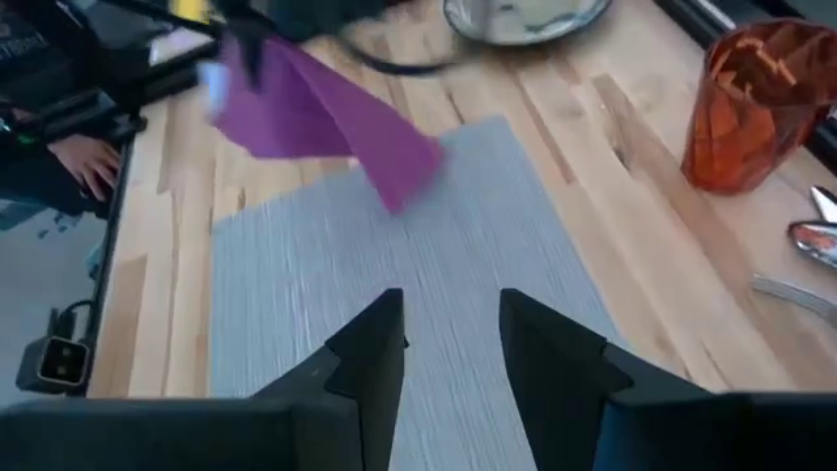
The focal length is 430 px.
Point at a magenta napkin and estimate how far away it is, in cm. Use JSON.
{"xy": [309, 117], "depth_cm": 38.2}
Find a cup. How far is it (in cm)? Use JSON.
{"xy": [768, 80], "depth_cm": 34.3}
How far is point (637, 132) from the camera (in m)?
0.421
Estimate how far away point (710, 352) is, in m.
0.311
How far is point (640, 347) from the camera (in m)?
0.325
